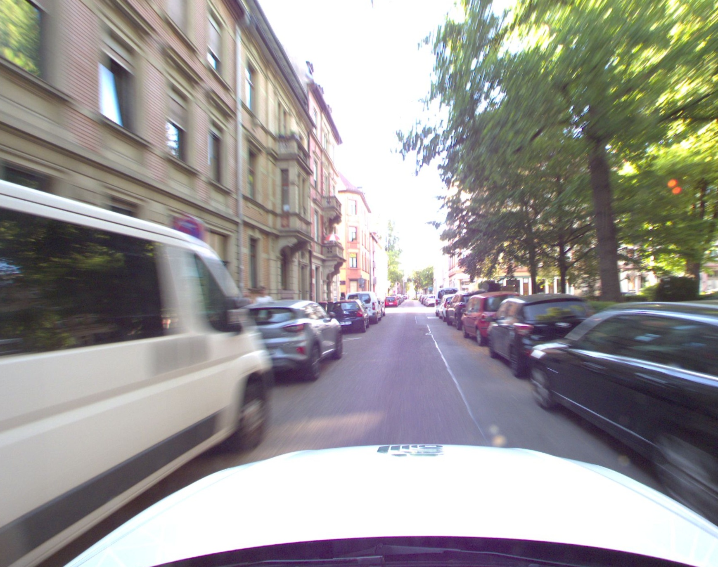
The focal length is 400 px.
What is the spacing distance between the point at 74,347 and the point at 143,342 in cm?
50

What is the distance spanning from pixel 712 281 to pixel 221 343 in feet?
179

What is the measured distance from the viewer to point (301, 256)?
23768 millimetres

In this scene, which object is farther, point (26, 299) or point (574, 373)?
point (574, 373)

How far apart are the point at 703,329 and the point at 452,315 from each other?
53.3 ft

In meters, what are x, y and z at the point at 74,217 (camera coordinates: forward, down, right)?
(2.42, -0.35, -1.54)

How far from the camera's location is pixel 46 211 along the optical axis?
2.26 metres

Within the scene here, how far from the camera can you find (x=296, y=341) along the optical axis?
7288mm

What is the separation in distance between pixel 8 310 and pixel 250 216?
15221mm

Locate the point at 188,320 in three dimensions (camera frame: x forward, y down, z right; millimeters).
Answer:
(3282, 285, -1296)

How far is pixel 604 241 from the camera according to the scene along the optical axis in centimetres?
1368

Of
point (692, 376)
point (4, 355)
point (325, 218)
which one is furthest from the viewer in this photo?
point (325, 218)

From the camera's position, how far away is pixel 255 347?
4.52 metres

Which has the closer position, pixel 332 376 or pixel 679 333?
pixel 679 333

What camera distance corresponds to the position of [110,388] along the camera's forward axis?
8.19 ft

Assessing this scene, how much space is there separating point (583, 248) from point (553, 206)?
1057 cm

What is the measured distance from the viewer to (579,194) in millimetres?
14868

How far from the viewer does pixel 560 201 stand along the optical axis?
50.5 ft

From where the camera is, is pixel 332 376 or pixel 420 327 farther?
pixel 420 327

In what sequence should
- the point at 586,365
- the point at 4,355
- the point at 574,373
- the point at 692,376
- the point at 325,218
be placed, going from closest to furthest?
the point at 4,355, the point at 692,376, the point at 586,365, the point at 574,373, the point at 325,218

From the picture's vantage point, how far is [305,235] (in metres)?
20.4

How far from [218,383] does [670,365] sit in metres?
3.65

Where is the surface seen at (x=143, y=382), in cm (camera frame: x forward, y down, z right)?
(275, 63, -137)
